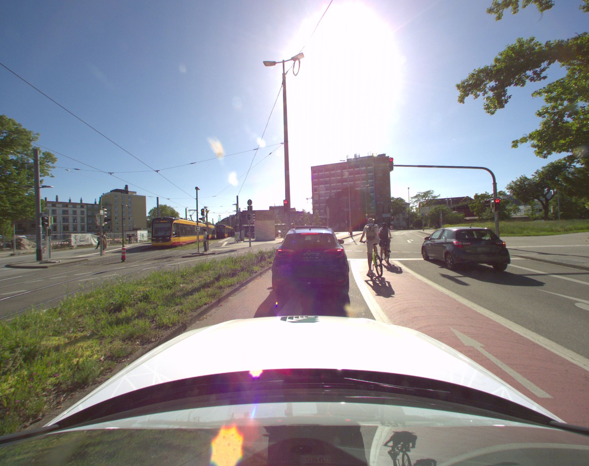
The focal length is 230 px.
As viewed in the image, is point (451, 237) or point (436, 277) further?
point (451, 237)

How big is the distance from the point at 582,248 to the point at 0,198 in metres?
63.0

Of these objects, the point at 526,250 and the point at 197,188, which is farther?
the point at 197,188

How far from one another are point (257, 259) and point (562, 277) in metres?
9.65

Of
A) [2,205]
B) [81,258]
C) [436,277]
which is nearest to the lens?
[436,277]

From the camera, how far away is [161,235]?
2444cm

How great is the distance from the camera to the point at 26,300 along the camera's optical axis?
5854 millimetres

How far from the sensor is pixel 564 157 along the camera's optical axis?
39.1 ft

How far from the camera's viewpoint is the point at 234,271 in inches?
281

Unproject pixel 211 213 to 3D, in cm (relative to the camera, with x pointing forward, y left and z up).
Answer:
(1975, 710, 166)

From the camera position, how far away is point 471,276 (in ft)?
23.4

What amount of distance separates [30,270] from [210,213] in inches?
417

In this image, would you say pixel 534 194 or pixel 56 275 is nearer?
pixel 56 275

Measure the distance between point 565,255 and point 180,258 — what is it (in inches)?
775

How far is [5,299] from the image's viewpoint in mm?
6128

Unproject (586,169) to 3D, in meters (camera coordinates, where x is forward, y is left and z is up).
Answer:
(12.51, -15.94, 3.45)

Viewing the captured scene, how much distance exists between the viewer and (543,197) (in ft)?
137

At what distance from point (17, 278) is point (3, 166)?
3992 cm

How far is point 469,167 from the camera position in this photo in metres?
15.0

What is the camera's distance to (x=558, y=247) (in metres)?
13.0

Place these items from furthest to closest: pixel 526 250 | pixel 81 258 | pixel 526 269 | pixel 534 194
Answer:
pixel 534 194
pixel 81 258
pixel 526 250
pixel 526 269

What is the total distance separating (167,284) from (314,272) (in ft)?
11.6

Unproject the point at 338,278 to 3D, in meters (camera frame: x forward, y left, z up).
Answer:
(5.04, -0.94, -0.96)
